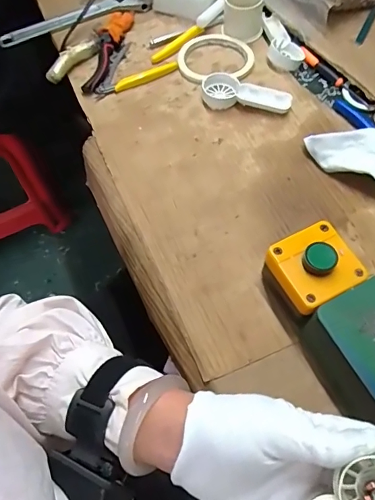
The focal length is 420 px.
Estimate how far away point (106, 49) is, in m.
0.580
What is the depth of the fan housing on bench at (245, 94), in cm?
53.5
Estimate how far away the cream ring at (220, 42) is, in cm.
56.8
